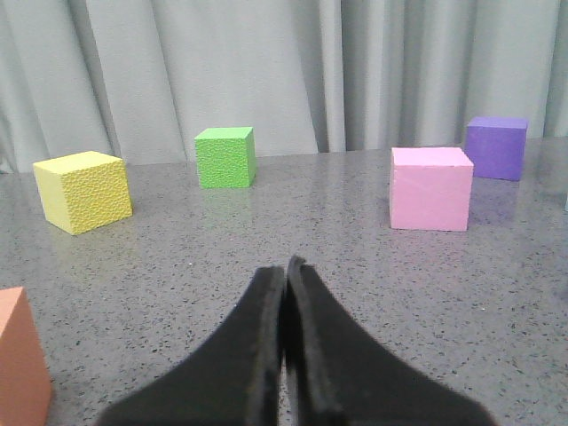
Query: Would a person facing the camera need to reach to their left to get the purple cube at column 495, row 139?
A: yes
B: no
Result: A
Query: A person facing the same way as the camera: which side of the yellow cube at column 83, row 186 is the purple cube at column 495, row 139 on for them, left or right?
A: right
B: left
Result: A
Query: If I flick the red block at column 24, row 376 sideways toward whichever left-or-right border of the image is closest, does it go left or right?
A: left
B: right
Result: A
